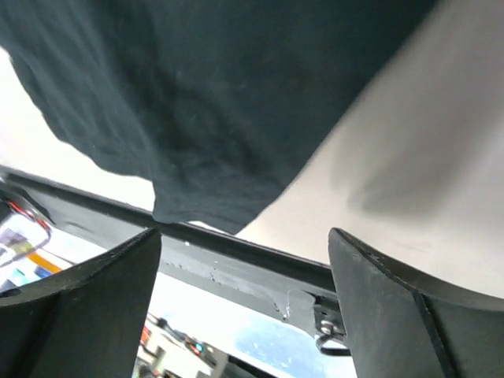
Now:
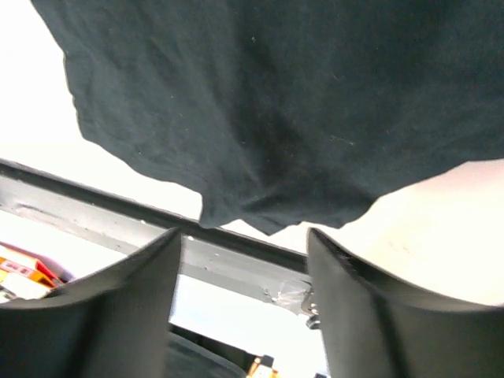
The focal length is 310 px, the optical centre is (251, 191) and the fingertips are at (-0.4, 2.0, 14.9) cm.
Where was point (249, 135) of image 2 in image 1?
[138, 100]
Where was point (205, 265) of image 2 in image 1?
[211, 276]
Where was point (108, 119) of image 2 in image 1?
[63, 115]
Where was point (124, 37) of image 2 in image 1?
[25, 21]
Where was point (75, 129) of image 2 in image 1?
[49, 131]
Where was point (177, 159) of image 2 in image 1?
[122, 147]
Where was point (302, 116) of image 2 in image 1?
[183, 67]
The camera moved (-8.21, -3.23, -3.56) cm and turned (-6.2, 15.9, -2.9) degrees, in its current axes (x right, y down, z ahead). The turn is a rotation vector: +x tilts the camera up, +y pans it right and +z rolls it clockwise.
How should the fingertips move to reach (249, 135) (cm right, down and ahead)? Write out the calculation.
Same point in image 1: (138, 100)
Lens distortion: small
With the camera's turn undone = (138, 100) rotated by (6.2, -15.9, 2.9) degrees = (25, 34)
Shift in x = 25 - 249 = -224 px
Pixels from centre = 25 - 251 = -226 px
Depth = (focal length × move right - pixels from centre × move ahead) / shift = (310 × (-8.21) - (-226) × (-3.56)) / (-224) = (-2545.1 - 804.56) / (-224) = -3349.66 / (-224) = 15.0 cm
Right of the camera = (x - centre x) × depth / focal length = (249 - 251) × 15.0 / 310 = -0.1 cm
Down from the camera = (y - centre y) × depth / focal length = (135 - 191) × 15.0 / 310 = -2.7 cm
Offset = (right, down, depth) - fingertips = (-0.1, -2.7, 15.0) - (-0.4, 2.0, 14.9) = (0.3, -4.7, 0.1) cm
Would closing now pinch that exact spot? no
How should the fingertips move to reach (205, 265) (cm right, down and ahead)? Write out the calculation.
Same point in image 1: (211, 276)
Lens distortion: small
With the camera's turn undone = (211, 276) rotated by (6.2, -15.9, 2.9) degrees = (116, 241)
Shift in x = 116 - 205 = -89 px
Pixels from centre = 116 - 251 = -135 px
Depth = (focal length × move right - pixels from centre × move ahead) / shift = (310 × (-8.21) - (-135) × (-3.56)) / (-89) = (-2545.1 - 480.6) / (-89) = -3025.7 / (-89) = 34.0 cm
Right of the camera ≈ -5.2 cm
Down from the camera ≈ 8.2 cm
Offset = (right, down, depth) - fingertips = (-5.2, 8.2, 34.0) - (-0.4, 2.0, 14.9) = (-4.8, 6.2, 19.1) cm
Would closing now pinch that exact spot? no
